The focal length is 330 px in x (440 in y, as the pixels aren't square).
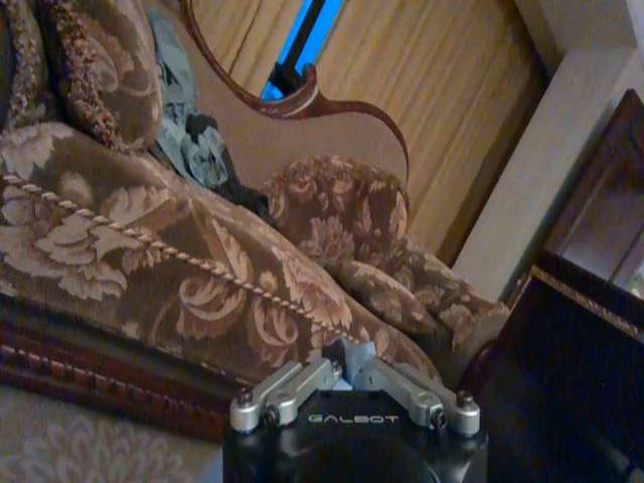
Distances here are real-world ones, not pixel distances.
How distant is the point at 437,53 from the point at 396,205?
1.362 metres

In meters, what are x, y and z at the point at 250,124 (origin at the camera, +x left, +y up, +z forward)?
(0.351, 0.415, 1.506)

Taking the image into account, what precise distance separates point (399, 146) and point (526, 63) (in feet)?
5.685

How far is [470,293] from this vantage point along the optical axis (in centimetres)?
142.0

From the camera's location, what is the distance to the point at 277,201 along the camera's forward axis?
4.409 ft

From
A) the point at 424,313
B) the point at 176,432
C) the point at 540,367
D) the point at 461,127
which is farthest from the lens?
the point at 461,127

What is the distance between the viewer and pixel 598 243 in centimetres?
225.5

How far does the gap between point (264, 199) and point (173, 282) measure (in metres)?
0.719

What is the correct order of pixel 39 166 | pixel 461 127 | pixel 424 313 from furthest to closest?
pixel 461 127, pixel 424 313, pixel 39 166

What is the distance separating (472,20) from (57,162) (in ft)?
9.352

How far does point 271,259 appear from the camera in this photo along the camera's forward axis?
2.664 ft

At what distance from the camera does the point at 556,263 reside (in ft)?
2.036

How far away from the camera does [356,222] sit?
156.8cm

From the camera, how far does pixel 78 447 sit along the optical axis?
71.1 centimetres

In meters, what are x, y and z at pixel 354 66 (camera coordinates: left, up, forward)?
(-0.200, 0.938, 2.302)

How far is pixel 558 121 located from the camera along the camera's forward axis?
7.961 ft

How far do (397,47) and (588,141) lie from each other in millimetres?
1411

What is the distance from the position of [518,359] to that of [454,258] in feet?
9.333

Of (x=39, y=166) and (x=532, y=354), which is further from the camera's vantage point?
(x=532, y=354)

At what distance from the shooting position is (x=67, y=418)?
0.740 meters

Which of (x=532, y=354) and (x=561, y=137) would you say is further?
(x=561, y=137)

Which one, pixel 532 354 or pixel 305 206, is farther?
pixel 305 206

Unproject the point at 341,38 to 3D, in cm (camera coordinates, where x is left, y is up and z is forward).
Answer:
(-10.3, 104.2, 220.8)
